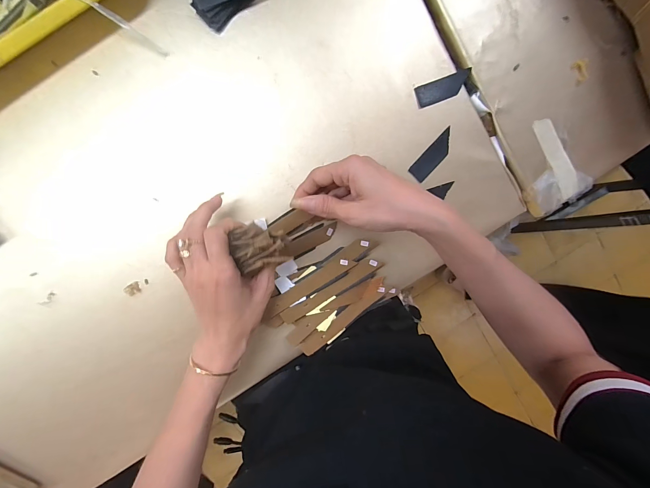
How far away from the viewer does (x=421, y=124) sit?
340 mm

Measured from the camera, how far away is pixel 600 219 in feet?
2.838

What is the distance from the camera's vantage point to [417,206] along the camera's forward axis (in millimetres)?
252

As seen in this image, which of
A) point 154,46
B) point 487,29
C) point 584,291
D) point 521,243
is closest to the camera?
point 154,46

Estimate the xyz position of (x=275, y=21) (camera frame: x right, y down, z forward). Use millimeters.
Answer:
(-51, -230, 311)

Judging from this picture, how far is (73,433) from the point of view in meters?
0.341

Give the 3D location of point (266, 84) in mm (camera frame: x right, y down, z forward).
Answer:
(-62, -168, 318)

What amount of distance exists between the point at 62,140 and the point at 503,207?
0.486 metres

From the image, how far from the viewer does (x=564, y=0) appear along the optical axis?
13.11 inches

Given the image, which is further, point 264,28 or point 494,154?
point 494,154

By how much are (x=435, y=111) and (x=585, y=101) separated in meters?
0.183

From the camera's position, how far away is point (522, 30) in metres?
0.332

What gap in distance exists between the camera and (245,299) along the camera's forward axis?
0.937ft

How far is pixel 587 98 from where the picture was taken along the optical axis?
353 mm

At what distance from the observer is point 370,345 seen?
0.335m

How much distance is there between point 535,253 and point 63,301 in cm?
139.2

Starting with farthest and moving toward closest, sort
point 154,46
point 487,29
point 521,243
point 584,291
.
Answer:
point 521,243, point 584,291, point 487,29, point 154,46

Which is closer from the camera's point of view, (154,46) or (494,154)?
(154,46)

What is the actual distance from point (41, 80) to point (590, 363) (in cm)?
57.0

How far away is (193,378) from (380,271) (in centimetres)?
22.7

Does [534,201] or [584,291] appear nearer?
[534,201]

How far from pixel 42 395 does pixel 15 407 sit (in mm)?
31

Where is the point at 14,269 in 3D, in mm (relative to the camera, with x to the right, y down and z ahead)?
(-319, 26, 308)
